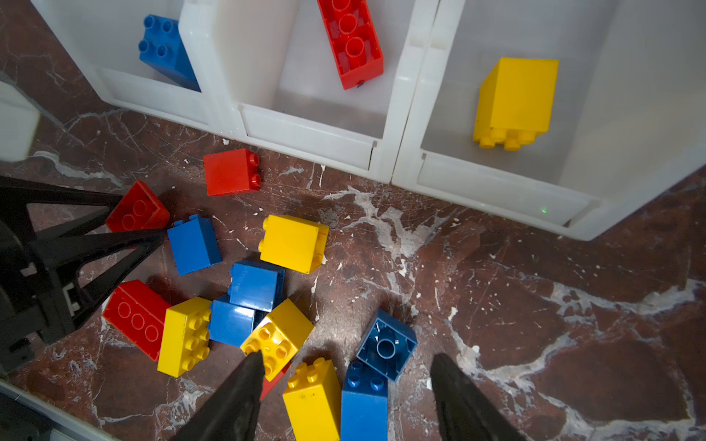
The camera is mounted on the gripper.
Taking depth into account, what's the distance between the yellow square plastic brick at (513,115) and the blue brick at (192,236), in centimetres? 24.6 cm
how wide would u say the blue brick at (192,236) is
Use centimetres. 3.6 cm
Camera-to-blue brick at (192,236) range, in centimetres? 20.9 cm
